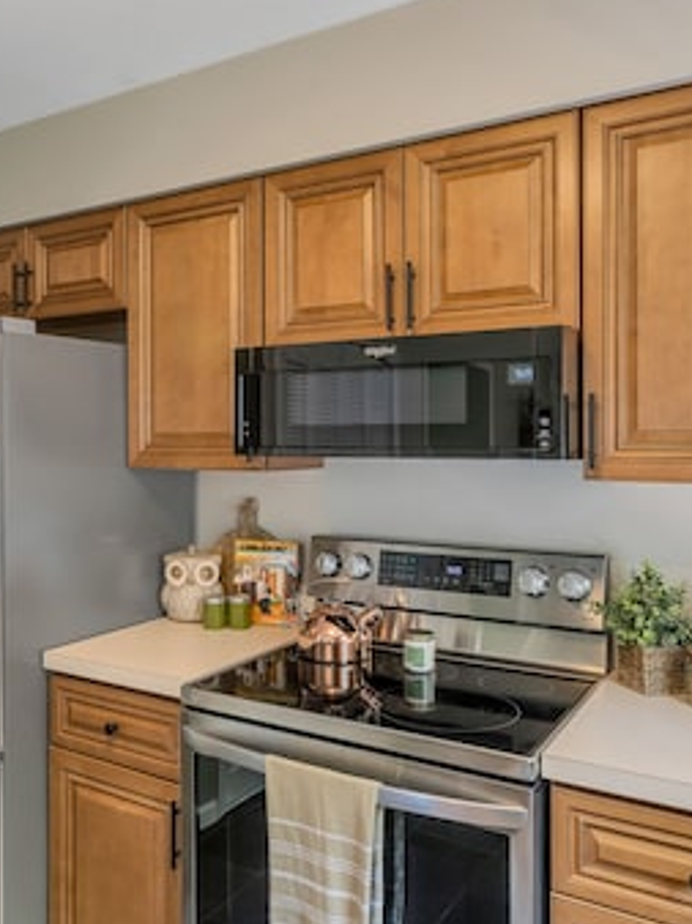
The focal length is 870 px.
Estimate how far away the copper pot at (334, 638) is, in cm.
196.6
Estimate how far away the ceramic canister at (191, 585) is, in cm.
241.4
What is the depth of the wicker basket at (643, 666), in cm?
180.5
